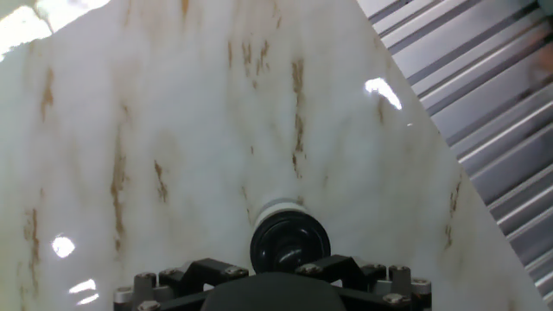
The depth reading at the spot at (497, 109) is 435 millimeters.
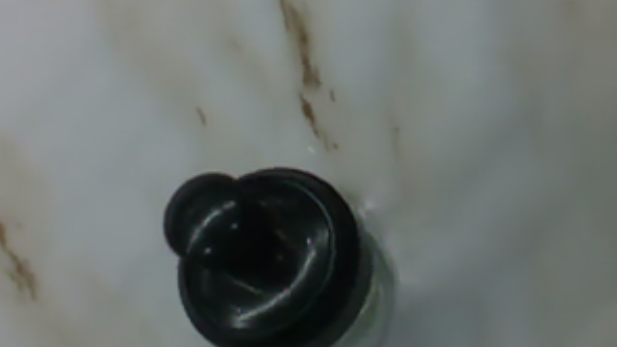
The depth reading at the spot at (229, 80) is 410 millimeters.
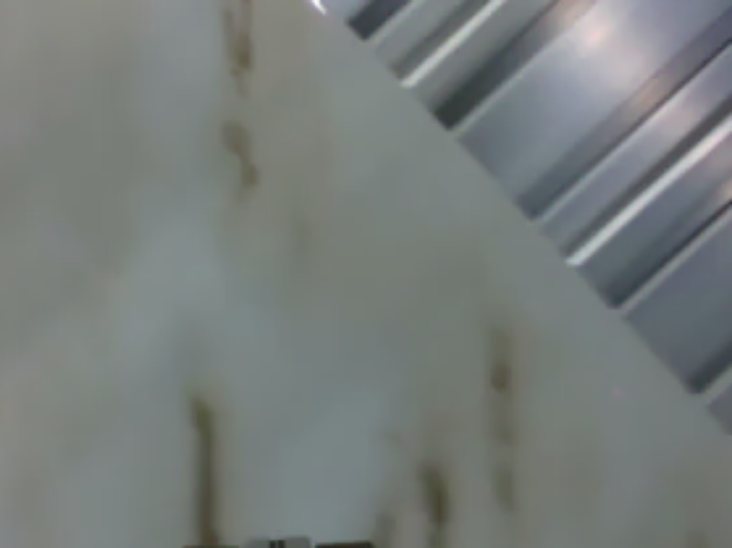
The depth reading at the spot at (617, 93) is 383 millimeters.
